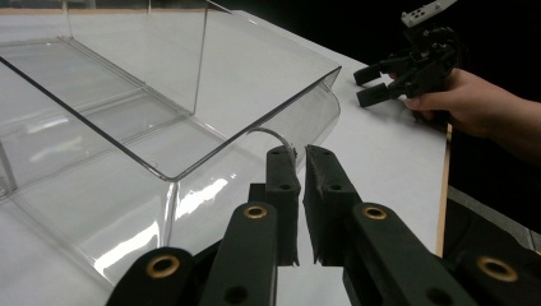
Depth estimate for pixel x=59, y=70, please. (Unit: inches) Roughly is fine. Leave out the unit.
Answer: 10
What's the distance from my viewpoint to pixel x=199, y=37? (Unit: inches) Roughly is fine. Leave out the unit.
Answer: 9
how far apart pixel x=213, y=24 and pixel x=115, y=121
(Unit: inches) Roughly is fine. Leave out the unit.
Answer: 5
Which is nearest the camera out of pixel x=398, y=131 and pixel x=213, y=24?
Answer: pixel x=213, y=24
